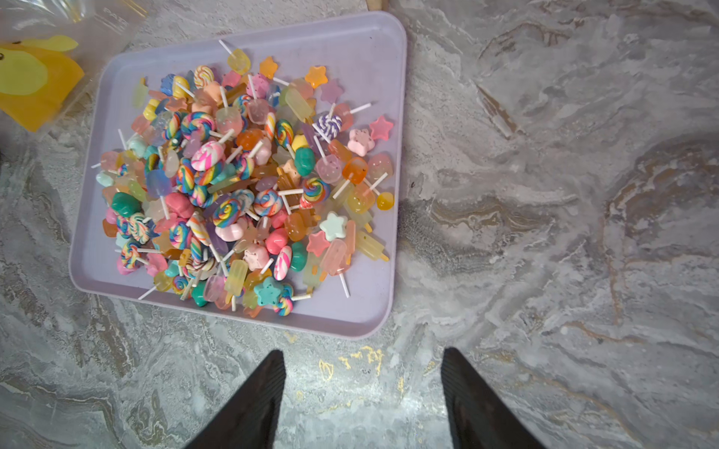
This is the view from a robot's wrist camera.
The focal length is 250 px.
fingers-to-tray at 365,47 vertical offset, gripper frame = up by 0.118m
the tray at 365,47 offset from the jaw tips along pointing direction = 0.219m
